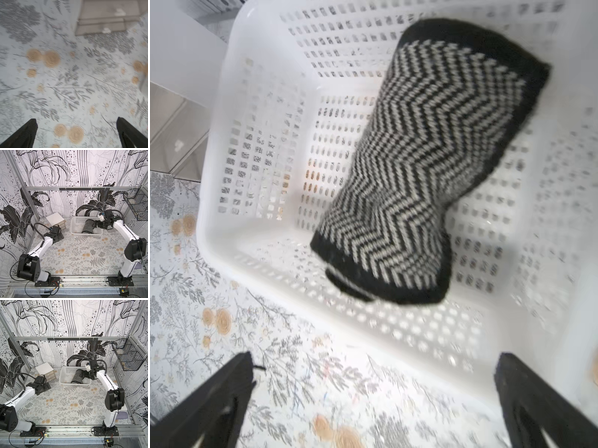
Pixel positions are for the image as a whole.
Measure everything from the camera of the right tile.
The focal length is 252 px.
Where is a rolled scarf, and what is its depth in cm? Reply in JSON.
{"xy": [415, 162], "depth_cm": 18.6}
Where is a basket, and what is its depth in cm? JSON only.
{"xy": [221, 155], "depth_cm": 28.3}
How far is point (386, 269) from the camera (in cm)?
19.9
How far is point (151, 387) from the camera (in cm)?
49.6
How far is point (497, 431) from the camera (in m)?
0.239
